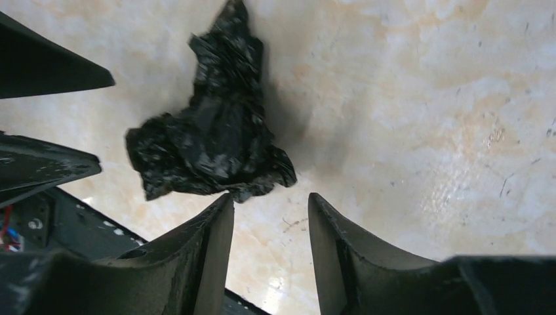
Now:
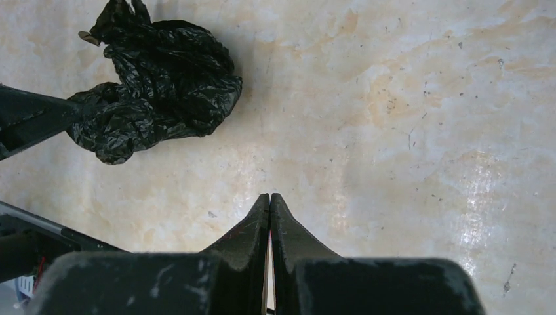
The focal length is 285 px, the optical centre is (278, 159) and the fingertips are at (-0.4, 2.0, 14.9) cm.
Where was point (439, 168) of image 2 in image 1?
[531, 228]
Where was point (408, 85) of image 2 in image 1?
[529, 117]
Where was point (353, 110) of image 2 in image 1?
[440, 130]
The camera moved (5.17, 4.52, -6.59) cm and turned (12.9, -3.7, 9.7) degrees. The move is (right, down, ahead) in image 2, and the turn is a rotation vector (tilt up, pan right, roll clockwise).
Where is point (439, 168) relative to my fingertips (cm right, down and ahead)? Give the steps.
Same point in image 1: (531, 228)
Lens distortion: small
Corrected for the turn = (531, 228) rotated by (-12.9, 3.7, -9.7) degrees = (601, 255)
Parallax in x = 601 − 439 = 162 px
Pixels from centre = 601 − 278 = 323 px
Depth = (focal length × move right − pixels from centre × move ahead) / parallax = (285 × 5.17 − 323 × (-6.59)) / 162 = (1473.45 − (-2128.57)) / 162 = 3602.02 / 162 = 22.2 cm
Right of the camera ≈ 12.7 cm
Down from the camera ≈ 0.7 cm
From the fingertips = (right, down, depth) − fingertips = (12.7, 0.7, 22.2) − (-0.4, 2.0, 14.9) = (13.1, -1.3, 7.3) cm
Between the fingers? no
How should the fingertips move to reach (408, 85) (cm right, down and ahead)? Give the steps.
Same point in image 1: (529, 117)
Lens distortion: small
Corrected for the turn = (529, 117) rotated by (-12.9, 3.7, -9.7) degrees = (551, 136)
Parallax in x = 551 − 408 = 143 px
Pixels from centre = 551 − 278 = 273 px
Depth = (focal length × move right − pixels from centre × move ahead) / parallax = (285 × 5.17 − 273 × (-6.59)) / 143 = (1473.45 − (-1799.07)) / 143 = 3272.52 / 143 = 22.9 cm
Right of the camera ≈ 10.6 cm
Down from the camera ≈ -6.0 cm
From the fingertips = (right, down, depth) − fingertips = (10.6, -6.0, 22.9) − (-0.4, 2.0, 14.9) = (11.0, -8.0, 8.0) cm
Between the fingers? no
